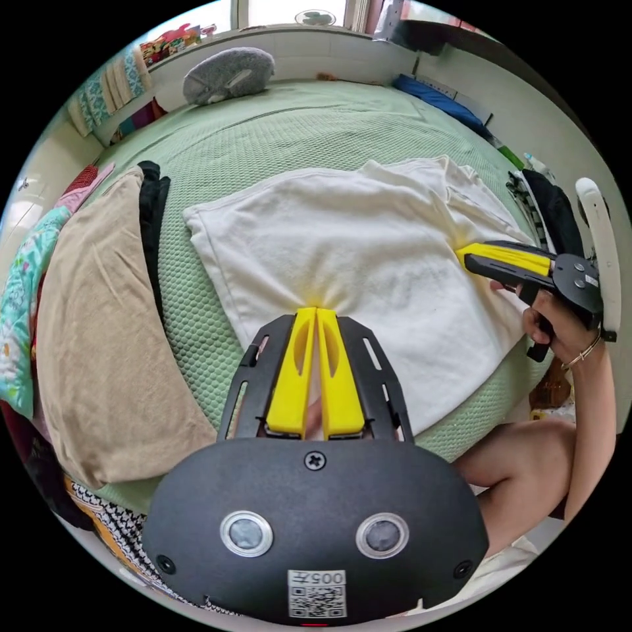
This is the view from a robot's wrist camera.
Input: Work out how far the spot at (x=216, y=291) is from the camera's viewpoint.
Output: 162 millimetres
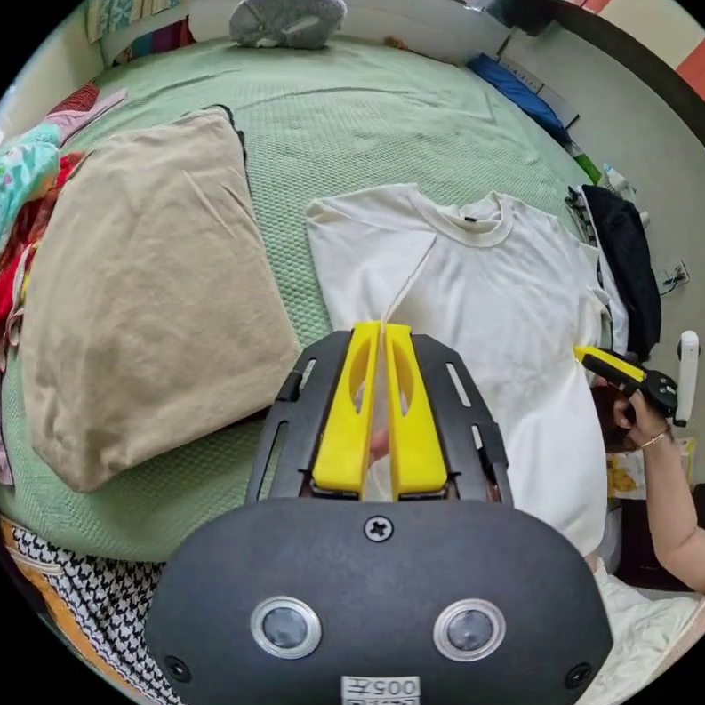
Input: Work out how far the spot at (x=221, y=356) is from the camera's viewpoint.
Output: 193 millimetres
